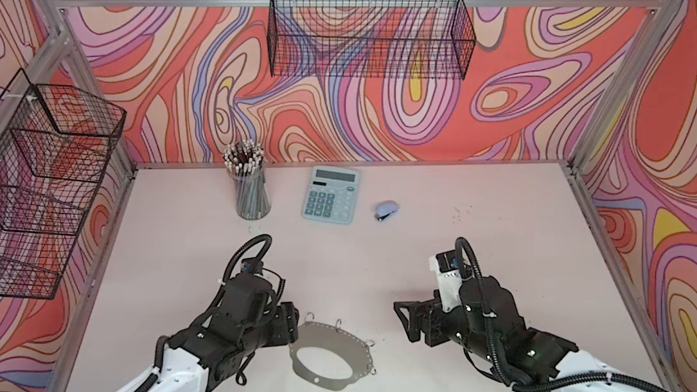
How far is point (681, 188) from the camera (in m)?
0.912
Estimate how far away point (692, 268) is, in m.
0.872
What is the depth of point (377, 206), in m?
1.116
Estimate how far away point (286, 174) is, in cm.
128.2
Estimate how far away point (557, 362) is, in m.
0.586
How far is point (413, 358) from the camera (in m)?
0.905
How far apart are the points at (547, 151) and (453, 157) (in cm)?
25.7
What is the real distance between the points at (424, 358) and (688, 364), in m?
0.509
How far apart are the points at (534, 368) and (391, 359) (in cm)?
36.0
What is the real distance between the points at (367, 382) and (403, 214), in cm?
41.6
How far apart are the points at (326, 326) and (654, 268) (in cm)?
69.9
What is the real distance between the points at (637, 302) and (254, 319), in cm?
87.2
